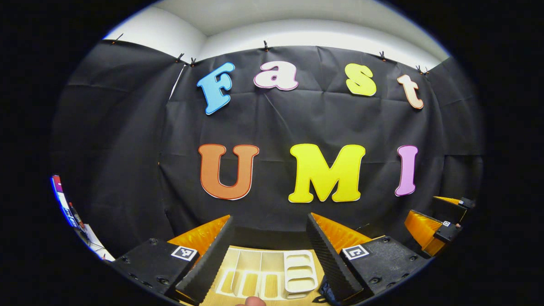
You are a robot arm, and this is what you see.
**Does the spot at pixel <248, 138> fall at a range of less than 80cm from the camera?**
yes

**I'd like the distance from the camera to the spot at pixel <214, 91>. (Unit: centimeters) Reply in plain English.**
Its depth is about 62.8cm.

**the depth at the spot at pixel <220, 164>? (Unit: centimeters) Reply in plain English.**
It's about 60.7cm away.

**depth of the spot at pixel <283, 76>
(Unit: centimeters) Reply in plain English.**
Roughly 59.4cm.

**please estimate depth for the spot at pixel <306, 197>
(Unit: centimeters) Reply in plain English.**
About 56.4cm from the camera.

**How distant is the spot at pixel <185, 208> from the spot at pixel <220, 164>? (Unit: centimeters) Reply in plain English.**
roughly 36.4cm

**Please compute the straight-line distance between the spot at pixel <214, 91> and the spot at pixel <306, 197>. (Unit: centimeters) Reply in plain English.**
Approximately 70.6cm.

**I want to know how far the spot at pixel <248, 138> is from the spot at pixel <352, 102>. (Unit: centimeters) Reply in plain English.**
The distance is about 50.3cm.

